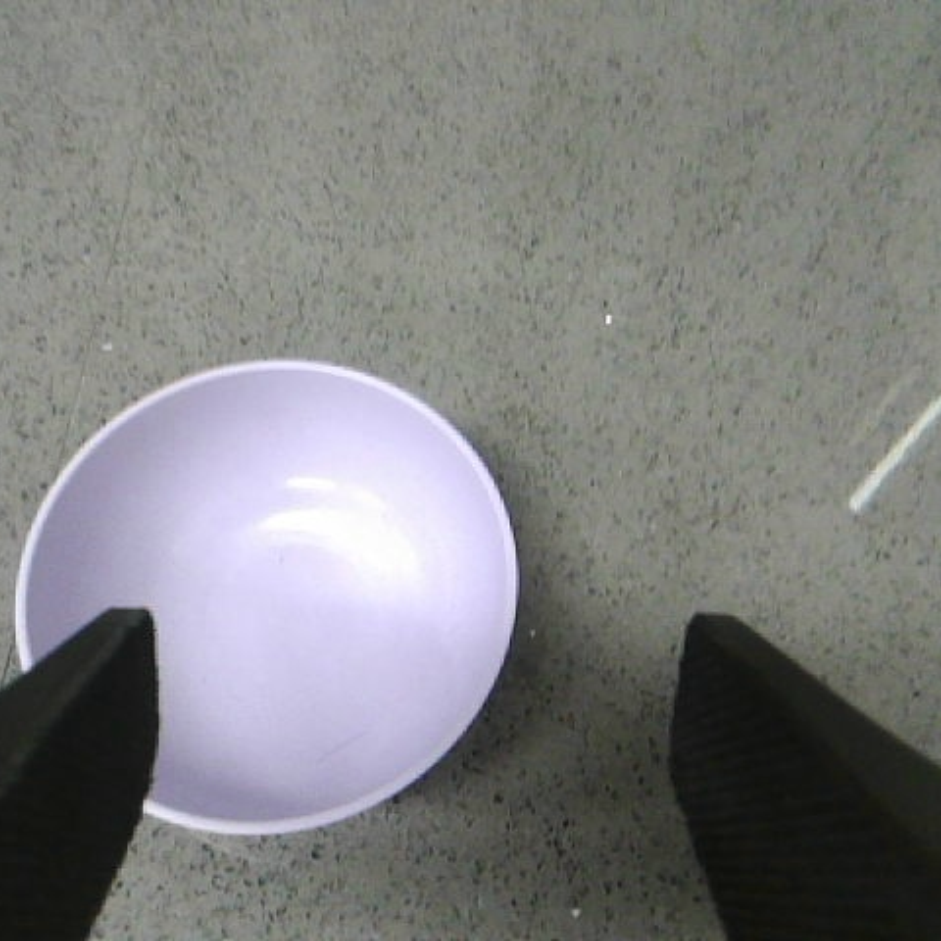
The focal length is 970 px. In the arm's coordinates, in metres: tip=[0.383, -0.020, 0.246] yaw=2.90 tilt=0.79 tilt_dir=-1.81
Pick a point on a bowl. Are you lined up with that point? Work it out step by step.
Bowl: at (310, 530)
Spot straight below the gripper: (411, 780)
Error right in the picture ~ -0.034 m
Error up in the picture ~ 0.081 m
Picture right, in the arm's axes = (cos(yaw), sin(yaw)) = (cos(2.90), sin(2.90)) = (-0.971, 0.239)
Picture up, in the arm's axes = (-sin(yaw), cos(yaw)) = (-0.239, -0.971)
Move = error right * picture right + error up * picture up = -0.034 * (-0.971, 0.239) + 0.081 * (-0.239, -0.971) = (0.014, -0.087) m
Target = tip + move = (0.383, -0.020) + (0.014, -0.087) = (0.397, -0.107) m
Distance to move = sqrt(0.014**2 + (-0.087)**2) = 0.088 m
Lined up (within 0.02 m)? 0.088 >= 0.02, so no
